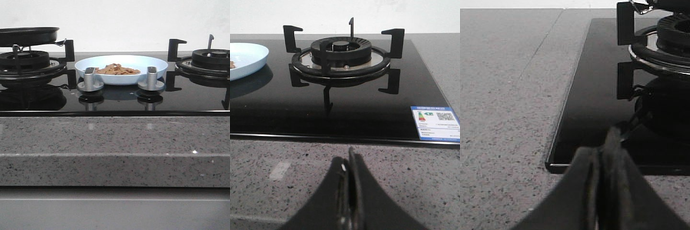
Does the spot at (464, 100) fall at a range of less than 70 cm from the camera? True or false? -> true
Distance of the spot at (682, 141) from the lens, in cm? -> 27.2 cm
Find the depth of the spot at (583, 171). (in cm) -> 10.1 cm
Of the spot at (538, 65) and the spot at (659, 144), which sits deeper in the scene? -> the spot at (538, 65)
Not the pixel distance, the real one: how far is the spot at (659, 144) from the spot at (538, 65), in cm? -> 21.4 cm
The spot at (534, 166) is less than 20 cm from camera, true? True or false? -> false
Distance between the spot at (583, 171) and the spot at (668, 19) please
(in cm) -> 38.1 cm
